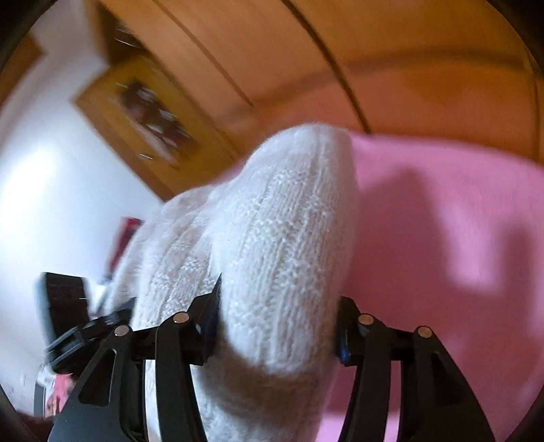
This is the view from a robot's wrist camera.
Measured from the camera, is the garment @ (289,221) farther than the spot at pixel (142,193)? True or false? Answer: False.
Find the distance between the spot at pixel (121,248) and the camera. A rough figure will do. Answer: Close to 147 centimetres.
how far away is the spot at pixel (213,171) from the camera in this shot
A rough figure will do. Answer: The depth is 206 centimetres.
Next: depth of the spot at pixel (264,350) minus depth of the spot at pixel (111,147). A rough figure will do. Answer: Estimated -125 centimetres.
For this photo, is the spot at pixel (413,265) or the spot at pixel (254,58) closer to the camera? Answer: The spot at pixel (413,265).
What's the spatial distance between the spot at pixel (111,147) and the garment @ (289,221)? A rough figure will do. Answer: Somewhere around 197 centimetres.
